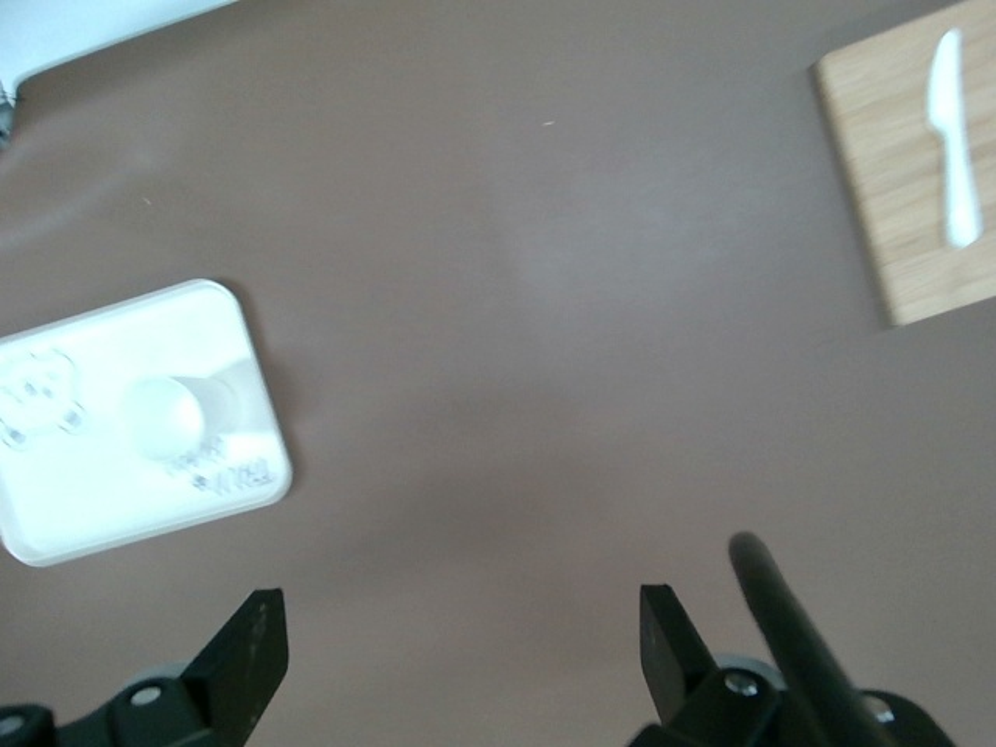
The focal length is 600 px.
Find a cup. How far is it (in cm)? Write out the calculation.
Location: (164, 414)
Opposite edges: (153, 378), (173, 459)
Apparent size = √((173 - 153)² + (459 - 378)²) = 83 px
True size ≈ 7.1 cm
Distance = focal length · true size / apparent size = 600 · 7.1 / 83 = 51.3 cm
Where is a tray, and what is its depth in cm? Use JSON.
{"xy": [94, 498], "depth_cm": 59.6}
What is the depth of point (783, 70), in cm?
51.4
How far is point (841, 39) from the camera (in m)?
0.508
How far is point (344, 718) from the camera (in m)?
0.605
